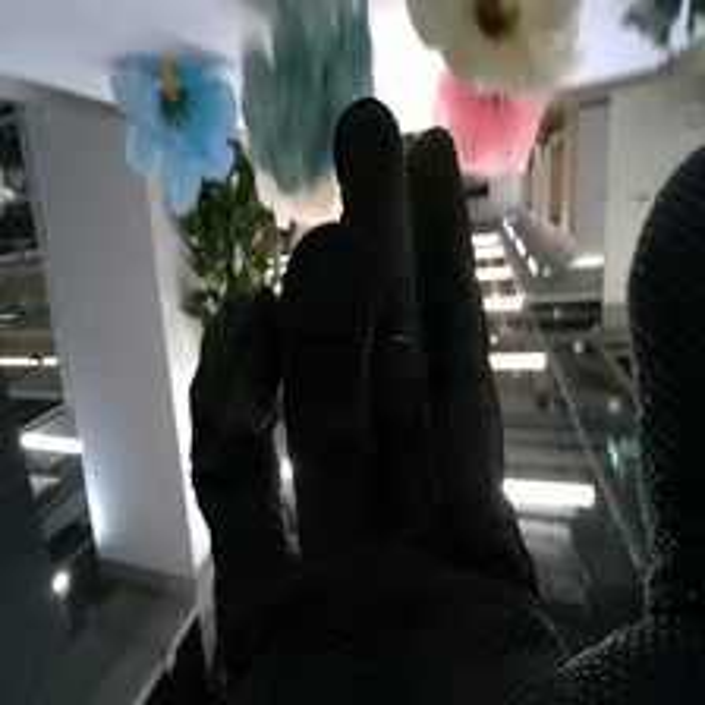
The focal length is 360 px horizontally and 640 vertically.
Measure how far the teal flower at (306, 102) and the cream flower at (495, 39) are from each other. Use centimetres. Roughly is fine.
5 centimeters
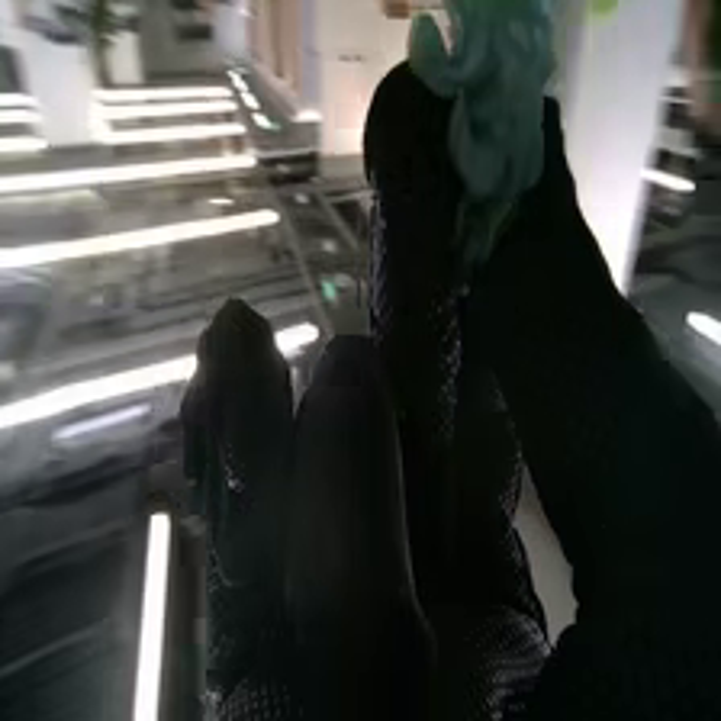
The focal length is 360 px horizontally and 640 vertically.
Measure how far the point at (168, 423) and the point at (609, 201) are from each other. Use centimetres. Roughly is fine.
328 centimeters
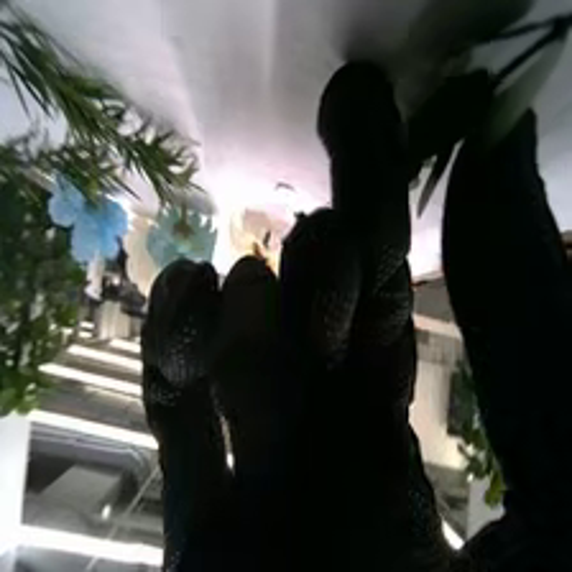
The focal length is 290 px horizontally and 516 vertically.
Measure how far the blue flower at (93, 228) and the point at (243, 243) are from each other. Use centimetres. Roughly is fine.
11 centimeters
